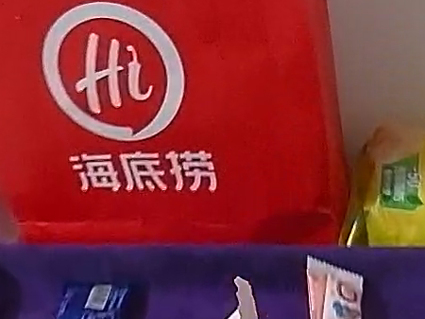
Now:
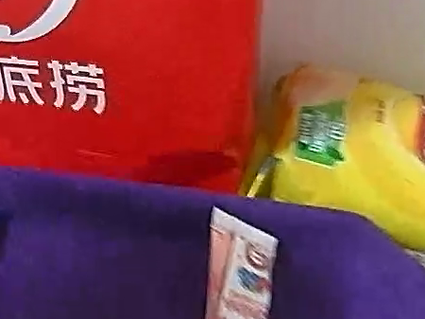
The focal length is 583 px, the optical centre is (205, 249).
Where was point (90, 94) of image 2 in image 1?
[203, 176]
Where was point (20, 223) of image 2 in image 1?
[156, 290]
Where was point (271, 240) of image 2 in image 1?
[357, 277]
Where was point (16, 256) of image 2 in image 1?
[156, 318]
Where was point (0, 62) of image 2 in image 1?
[127, 158]
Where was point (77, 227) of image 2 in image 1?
[206, 289]
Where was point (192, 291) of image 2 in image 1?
out of view
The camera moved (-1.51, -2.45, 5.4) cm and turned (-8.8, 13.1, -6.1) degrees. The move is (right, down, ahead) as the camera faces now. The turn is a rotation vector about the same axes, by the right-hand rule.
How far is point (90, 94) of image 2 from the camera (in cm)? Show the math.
Match in image 1: (203, 176)
Lens distortion: too large to triangulate
Depth ~ 26.1 cm
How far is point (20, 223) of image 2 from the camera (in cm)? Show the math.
Match in image 1: (156, 290)
Lens distortion: too large to triangulate
Depth ~ 31.2 cm
